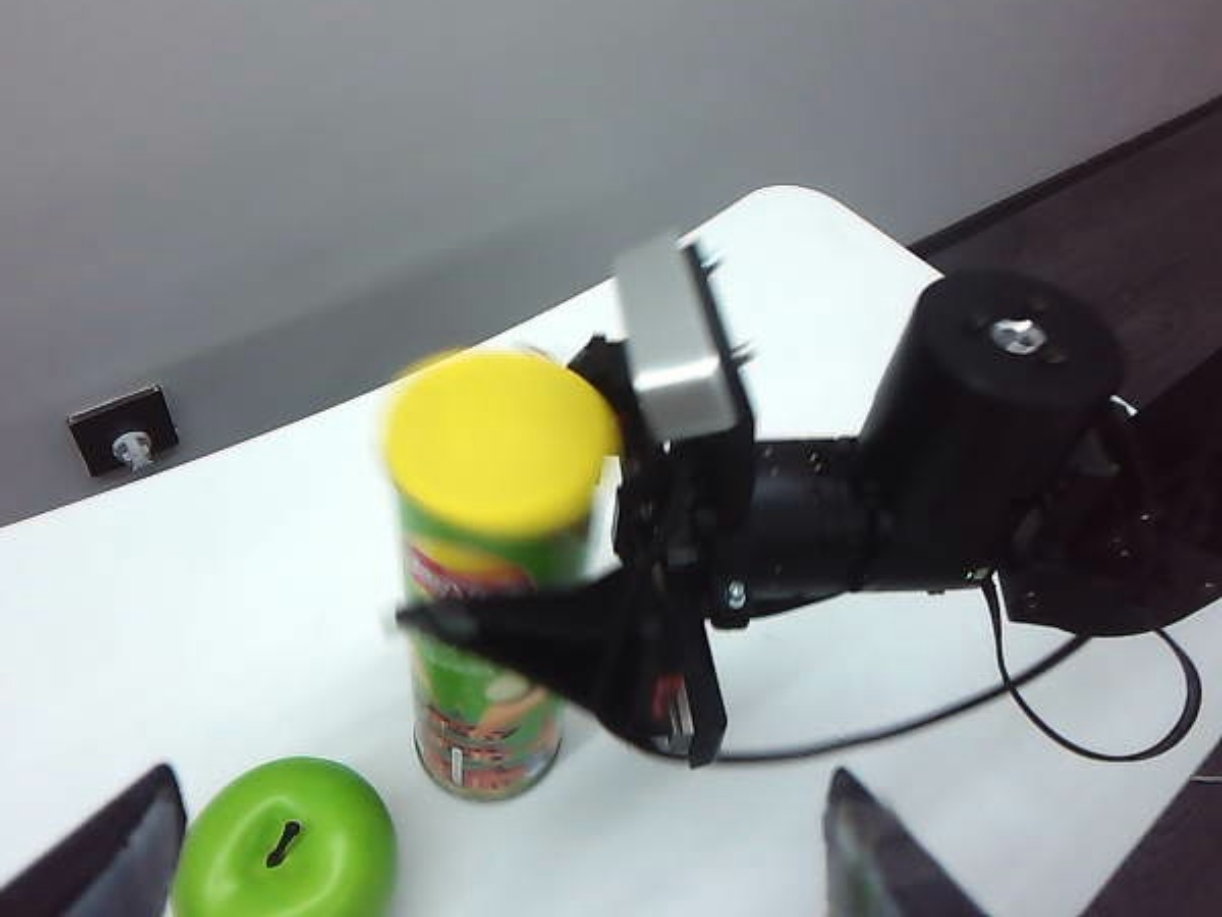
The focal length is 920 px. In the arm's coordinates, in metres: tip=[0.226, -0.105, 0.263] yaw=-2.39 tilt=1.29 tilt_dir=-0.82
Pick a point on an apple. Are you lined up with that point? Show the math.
Apple: pixel (288, 844)
Spot straight below the gripper: below the picture
Offset right in the picture: about -0.093 m
Offset up in the picture: about 0.091 m
Picture right, in the arm's axes = (cos(yaw), sin(yaw)) = (cos(-2.39), sin(-2.39)) = (-0.731, -0.683)
Picture up, in the arm's axes = (-sin(yaw), cos(yaw)) = (0.683, -0.731)
Move = offset right * picture right + offset up * picture up = -0.093 * (-0.731, -0.683) + 0.091 * (0.683, -0.731) = (0.130, -0.003) m
New position = tip + move = (0.226, -0.105) + (0.130, -0.003) = (0.356, -0.108) m
Distance to move = sqrt(0.130^2 + (-0.003)^2) = 0.130 m
Lined up (within 0.02 m)? 0.130 >= 0.02, so no
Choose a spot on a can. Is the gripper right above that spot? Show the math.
Can: pixel (491, 704)
Spot straight below the gripper: below the picture
Offset right in the picture: about -0.020 m
Offset up in the picture: about 0.124 m
Picture right, in the arm's axes = (cos(yaw), sin(yaw)) = (cos(-2.39), sin(-2.39)) = (-0.731, -0.683)
Picture up, in the arm's axes = (-sin(yaw), cos(yaw)) = (0.683, -0.731)
Move = offset right * picture right + offset up * picture up = -0.020 * (-0.731, -0.683) + 0.124 * (0.683, -0.731) = (0.099, -0.077) m
New position = tip + move = (0.226, -0.105) + (0.099, -0.077) = (0.325, -0.182) m
Distance to move = sqrt(0.099^2 + (-0.077)^2) = 0.125 m
Lined up (within 0.02 m)? 0.125 >= 0.02, so no
